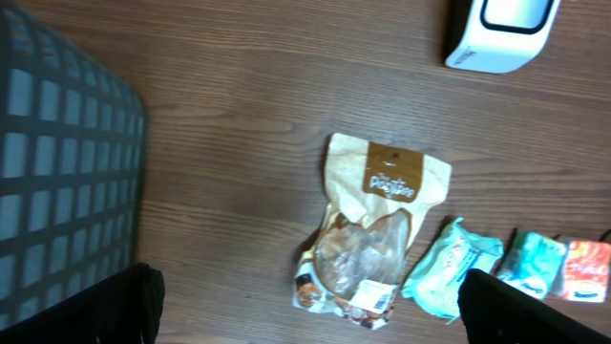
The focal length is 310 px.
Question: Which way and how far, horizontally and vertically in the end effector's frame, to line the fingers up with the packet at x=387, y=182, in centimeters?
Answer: 9.1 centimeters to the right, then 9.1 centimeters down

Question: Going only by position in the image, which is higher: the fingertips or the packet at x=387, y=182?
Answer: the packet at x=387, y=182

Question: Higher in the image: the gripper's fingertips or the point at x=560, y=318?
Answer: the gripper's fingertips

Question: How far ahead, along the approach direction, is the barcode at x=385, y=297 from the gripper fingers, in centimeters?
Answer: approximately 19.8 centimeters

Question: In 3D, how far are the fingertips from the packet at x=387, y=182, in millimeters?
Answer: approximately 271 millimeters

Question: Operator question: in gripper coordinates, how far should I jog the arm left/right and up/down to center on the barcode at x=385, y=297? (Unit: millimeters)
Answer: 95 millimeters to the right, then 227 millimeters down

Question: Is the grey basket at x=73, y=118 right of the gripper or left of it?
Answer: left

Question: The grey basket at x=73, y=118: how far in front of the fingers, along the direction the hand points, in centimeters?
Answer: approximately 14.8 centimeters

